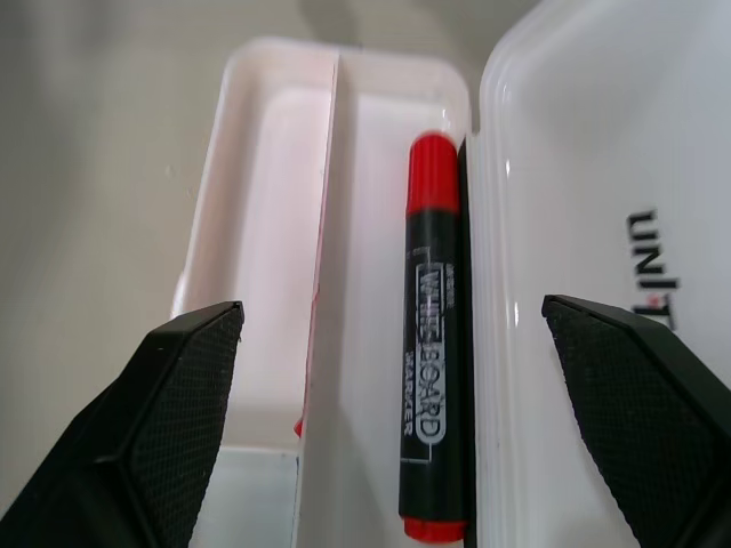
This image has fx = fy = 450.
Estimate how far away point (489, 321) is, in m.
0.137
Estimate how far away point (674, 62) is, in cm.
10.5
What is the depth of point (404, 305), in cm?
14.0
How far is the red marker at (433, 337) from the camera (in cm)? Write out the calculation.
Actual size ≈ 1.6 cm
Edge pixels: (403, 337), (459, 337)
Size in the image = 459 - 403 = 56 px
Depth = focal length · actual size / size in the image = 450 · 1.6 / 56 = 12.9 cm
